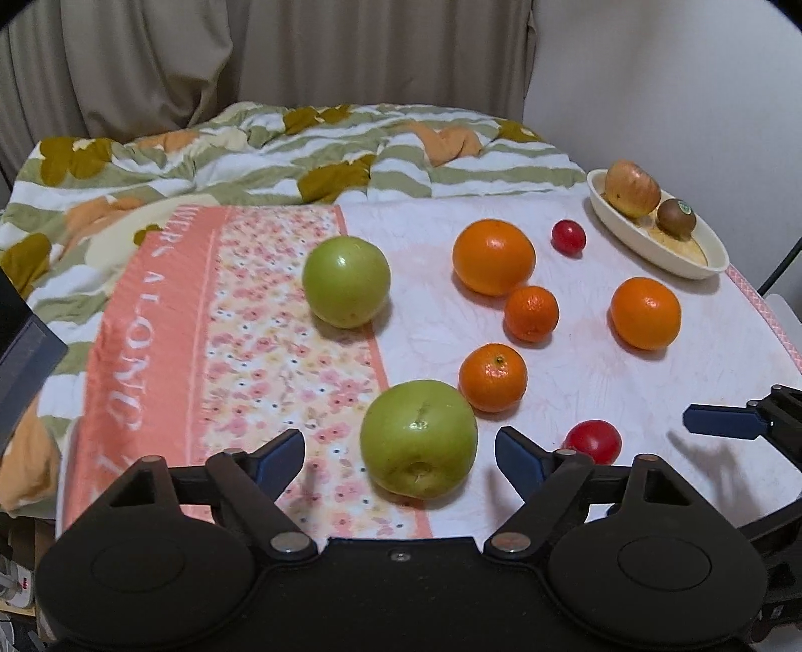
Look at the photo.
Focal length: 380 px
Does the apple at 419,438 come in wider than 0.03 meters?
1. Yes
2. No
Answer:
1.
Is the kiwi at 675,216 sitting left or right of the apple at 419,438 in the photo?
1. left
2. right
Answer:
2.
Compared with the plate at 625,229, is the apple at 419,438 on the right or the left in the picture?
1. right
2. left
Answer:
2.
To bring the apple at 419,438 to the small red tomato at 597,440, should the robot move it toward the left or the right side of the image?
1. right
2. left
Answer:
1.
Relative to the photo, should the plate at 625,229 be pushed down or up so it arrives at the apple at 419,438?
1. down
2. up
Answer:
1.
